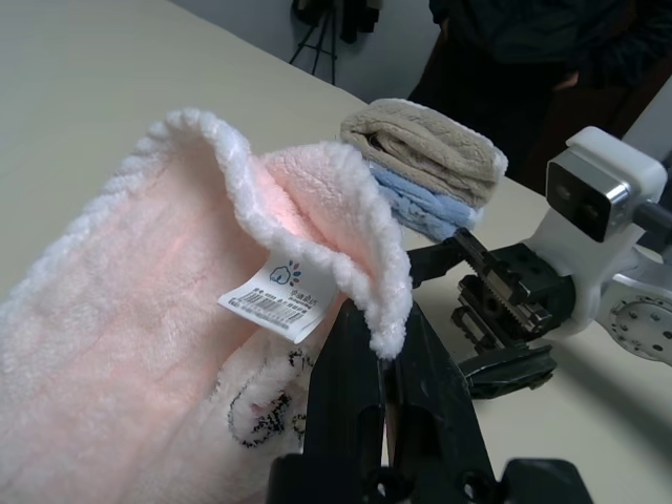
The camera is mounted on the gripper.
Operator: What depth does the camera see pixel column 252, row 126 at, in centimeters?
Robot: Looks like 51.7 centimeters.
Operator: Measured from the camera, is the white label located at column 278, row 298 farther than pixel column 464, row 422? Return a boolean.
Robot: true
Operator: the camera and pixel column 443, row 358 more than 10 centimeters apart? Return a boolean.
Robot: false
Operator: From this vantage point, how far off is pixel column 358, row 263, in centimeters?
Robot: About 10.7 centimeters from the camera.
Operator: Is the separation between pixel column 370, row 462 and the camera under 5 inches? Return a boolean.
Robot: true
